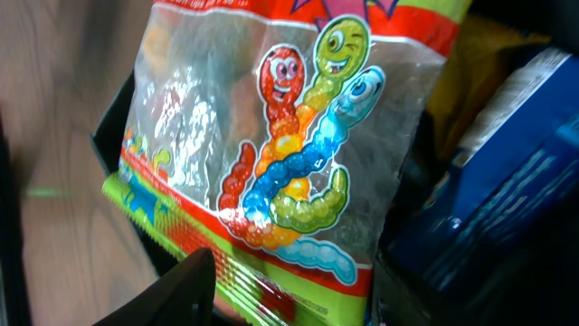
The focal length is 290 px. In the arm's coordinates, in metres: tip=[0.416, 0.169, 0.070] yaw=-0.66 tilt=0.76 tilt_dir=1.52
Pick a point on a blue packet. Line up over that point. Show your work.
Blue packet: at (507, 181)
Spot straight below the gripper: (286, 269)
Gap right in the picture ≈ 0.066 m
Gap up in the picture ≈ 0.028 m
Picture right, in the arm's axes = (cos(yaw), sin(yaw)) = (cos(-0.66), sin(-0.66)) = (0.790, -0.613)
Picture up, in the arm's axes = (-sin(yaw), cos(yaw)) = (0.613, 0.790)
Move = gap right × picture right + gap up × picture up = 0.066 × (0.790, -0.613) + 0.028 × (0.613, 0.790) = (0.069, -0.018) m
New position = tip + move = (0.416, 0.169) + (0.069, -0.018) = (0.485, 0.151) m
Length of the move = √(0.069² + (-0.018)²) = 0.071 m
Lined up before the move (within 0.02 m)? 0.071 ≥ 0.02, so no
